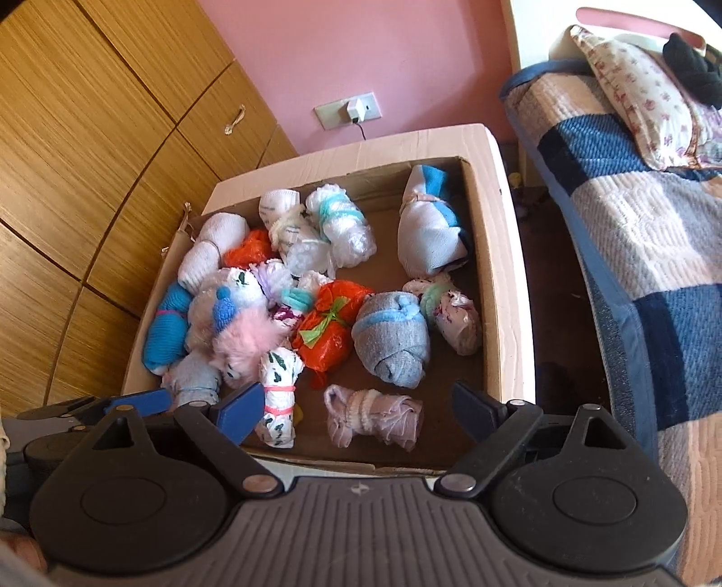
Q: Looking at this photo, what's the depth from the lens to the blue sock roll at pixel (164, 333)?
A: 280mm
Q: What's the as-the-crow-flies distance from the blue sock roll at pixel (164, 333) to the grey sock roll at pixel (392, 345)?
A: 225mm
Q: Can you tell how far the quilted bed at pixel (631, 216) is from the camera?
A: 340mm
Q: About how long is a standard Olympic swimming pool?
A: A standard Olympic swimming pool is 50 metres long.
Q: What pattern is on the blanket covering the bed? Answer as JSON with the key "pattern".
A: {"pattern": "checked"}
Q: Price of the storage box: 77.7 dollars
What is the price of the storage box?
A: 77.7 dollars
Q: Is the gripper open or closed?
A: The gripper is open.
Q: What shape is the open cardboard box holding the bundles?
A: Roughly rectangular
